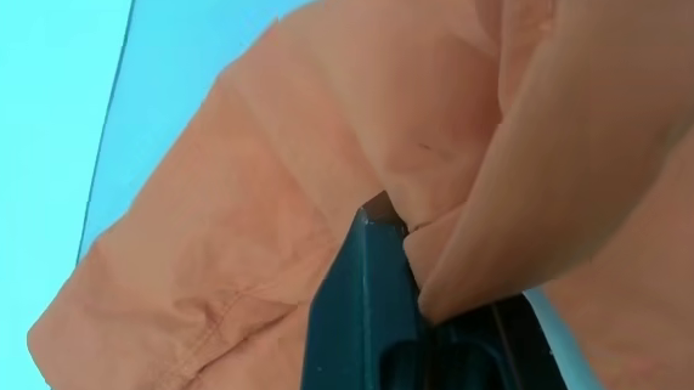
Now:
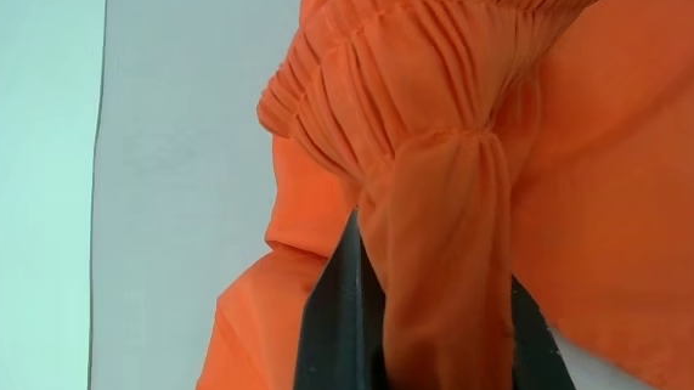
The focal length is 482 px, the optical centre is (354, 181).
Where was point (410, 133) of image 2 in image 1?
moved
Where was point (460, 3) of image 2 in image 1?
moved
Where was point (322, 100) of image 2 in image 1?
moved
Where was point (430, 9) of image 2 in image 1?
moved
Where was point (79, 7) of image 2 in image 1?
out of view
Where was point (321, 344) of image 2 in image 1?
on the gripper
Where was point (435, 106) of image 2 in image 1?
moved
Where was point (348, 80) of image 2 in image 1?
moved
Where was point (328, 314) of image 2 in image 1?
on the gripper
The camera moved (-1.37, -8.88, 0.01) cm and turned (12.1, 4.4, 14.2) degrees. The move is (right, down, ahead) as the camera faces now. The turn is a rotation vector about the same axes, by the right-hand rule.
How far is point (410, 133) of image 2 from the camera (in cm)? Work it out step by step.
Same point in image 1: it moved, so can't triangulate
Estimated depth: about 6.3 cm
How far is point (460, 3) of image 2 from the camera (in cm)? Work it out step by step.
Same point in image 1: it moved, so can't triangulate
Estimated depth: about 6.4 cm
